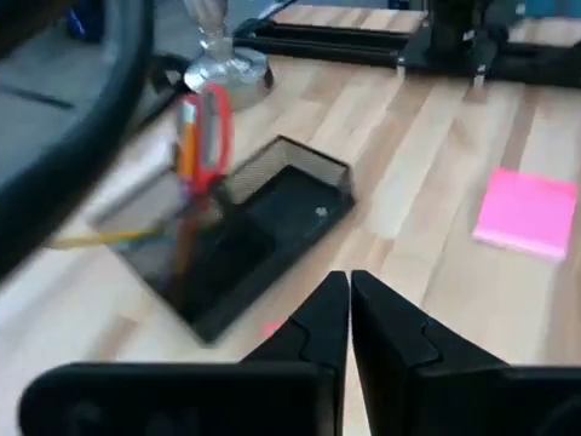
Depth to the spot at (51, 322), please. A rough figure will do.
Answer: 399mm
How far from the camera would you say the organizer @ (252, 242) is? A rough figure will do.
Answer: 401mm
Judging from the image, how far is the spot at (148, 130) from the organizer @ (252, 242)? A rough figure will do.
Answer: 300mm
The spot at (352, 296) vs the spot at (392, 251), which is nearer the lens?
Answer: the spot at (352, 296)
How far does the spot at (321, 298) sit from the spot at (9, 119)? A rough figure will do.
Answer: 3152mm
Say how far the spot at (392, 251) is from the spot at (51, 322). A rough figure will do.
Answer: 342mm
